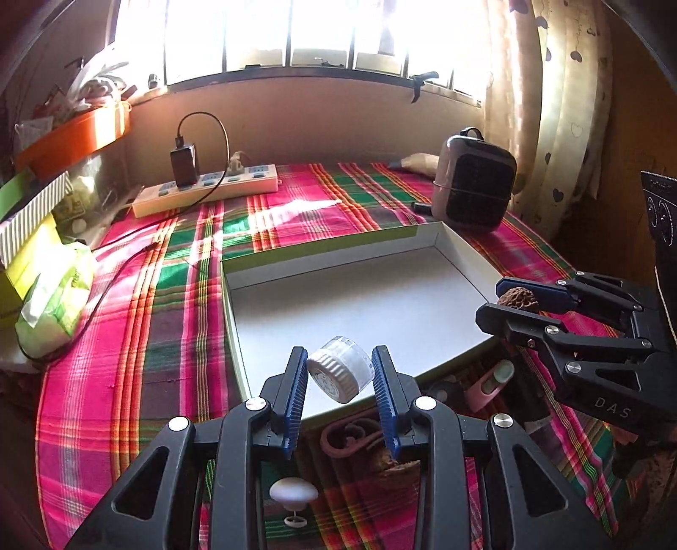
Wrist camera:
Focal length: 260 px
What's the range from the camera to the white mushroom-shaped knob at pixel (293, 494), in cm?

9.9 cm

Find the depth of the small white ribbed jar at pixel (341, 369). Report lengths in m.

0.100 m

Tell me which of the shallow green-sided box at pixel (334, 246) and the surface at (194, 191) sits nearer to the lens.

The shallow green-sided box at pixel (334, 246)

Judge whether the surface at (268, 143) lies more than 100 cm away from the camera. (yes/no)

No

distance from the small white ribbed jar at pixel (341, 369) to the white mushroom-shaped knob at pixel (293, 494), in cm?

7.5 cm

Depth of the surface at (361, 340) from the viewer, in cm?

19.8 cm

